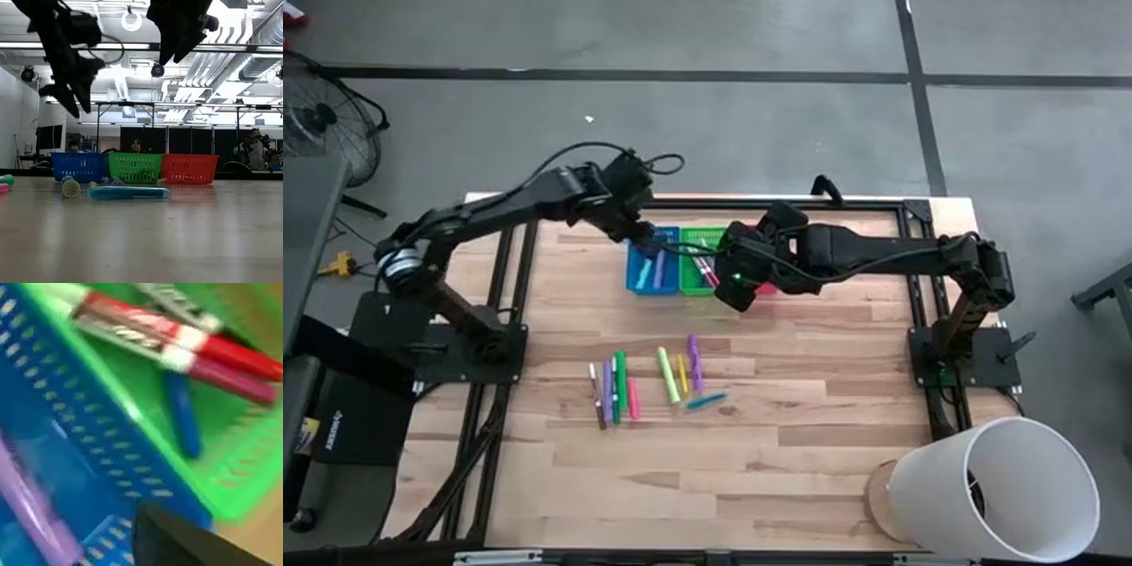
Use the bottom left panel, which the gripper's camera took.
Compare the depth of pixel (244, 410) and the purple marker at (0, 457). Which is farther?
pixel (244, 410)
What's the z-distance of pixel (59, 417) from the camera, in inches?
10.0
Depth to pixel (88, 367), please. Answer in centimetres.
20.5
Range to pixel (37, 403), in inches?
10.0
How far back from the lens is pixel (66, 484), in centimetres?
25.8
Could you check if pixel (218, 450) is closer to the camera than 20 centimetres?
no
